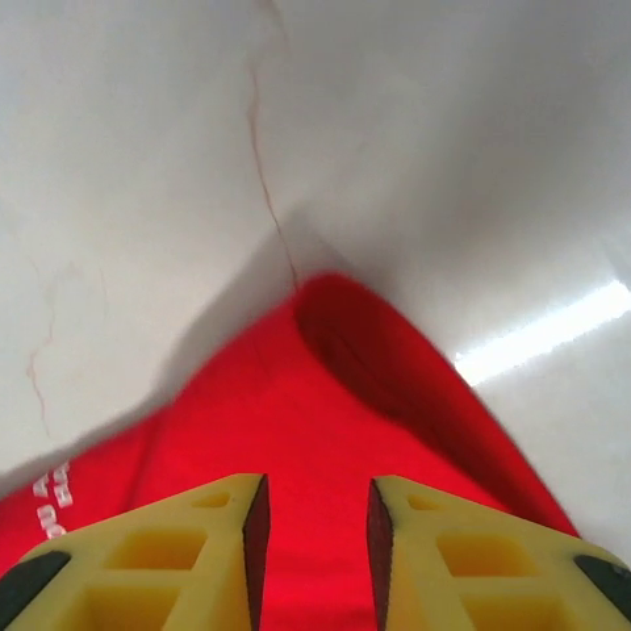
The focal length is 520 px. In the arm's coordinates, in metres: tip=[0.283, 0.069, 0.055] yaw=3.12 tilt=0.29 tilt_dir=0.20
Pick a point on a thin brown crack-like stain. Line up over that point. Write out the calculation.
Thin brown crack-like stain: pixel (254, 69)
Going straight down, the gripper lands at: (364, 373)
Error right in the picture ≈ -0.026 m
Error up in the picture ≈ 0.067 m
Picture right, in the arm's axes = (cos(yaw), sin(yaw)) = (cos(3.12), sin(3.12)) = (-1.000, 0.022)
Picture up, in the arm's axes = (-sin(yaw), cos(yaw)) = (-0.022, -1.000)
Move = error right × picture right + error up × picture up = -0.026 × (-1.000, 0.022) + 0.067 × (-0.022, -1.000) = (0.025, -0.068) m
Goal = tip + move = (0.283, 0.069) + (0.025, -0.068) = (0.308, 0.001) m
Length of the move = √(0.025² + (-0.068)²) = 0.072 m
Lined up to begin with (within 0.02 m)? 0.072 ≥ 0.02, so no
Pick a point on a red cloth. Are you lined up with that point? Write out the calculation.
Red cloth: pixel (330, 395)
Going straight down, the gripper lands at: (364, 373)
Error right in the picture ≈ -0.008 m
Error up in the picture ≈ -0.007 m
Picture right, in the arm's axes = (cos(yaw), sin(yaw)) = (cos(3.12), sin(3.12)) = (-1.000, 0.022)
Picture up, in the arm's axes = (-sin(yaw), cos(yaw)) = (-0.022, -1.000)
Move = error right × picture right + error up × picture up = -0.008 × (-1.000, 0.022) + (-0.007) × (-0.022, -1.000) = (0.008, 0.007) m
Goal = tip + move = (0.283, 0.069) + (0.008, 0.007) = (0.291, 0.076) m
Length of the move = √(0.008² + 0.007²) = 0.011 m
Lined up (within 0.02 m)? 0.011 < 0.02, so yes
